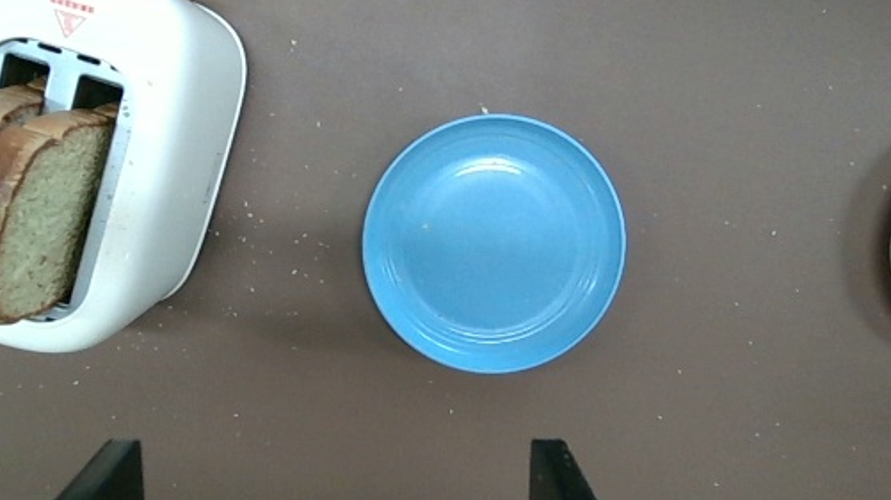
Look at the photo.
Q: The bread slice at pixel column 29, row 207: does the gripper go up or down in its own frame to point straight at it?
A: Up
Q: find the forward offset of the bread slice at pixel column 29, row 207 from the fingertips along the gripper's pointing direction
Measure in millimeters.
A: 163 millimeters
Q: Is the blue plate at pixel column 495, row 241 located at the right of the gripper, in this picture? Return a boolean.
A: True
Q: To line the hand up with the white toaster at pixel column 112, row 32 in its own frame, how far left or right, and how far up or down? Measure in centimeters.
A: Left: 13.3 centimeters / up: 13.1 centimeters
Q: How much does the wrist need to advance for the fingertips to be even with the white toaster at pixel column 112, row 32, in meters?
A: 0.212 meters
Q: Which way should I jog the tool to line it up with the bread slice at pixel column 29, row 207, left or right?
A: Left
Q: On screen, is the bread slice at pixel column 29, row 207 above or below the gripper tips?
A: Above
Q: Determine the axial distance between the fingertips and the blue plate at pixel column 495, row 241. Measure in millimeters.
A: 373 millimeters
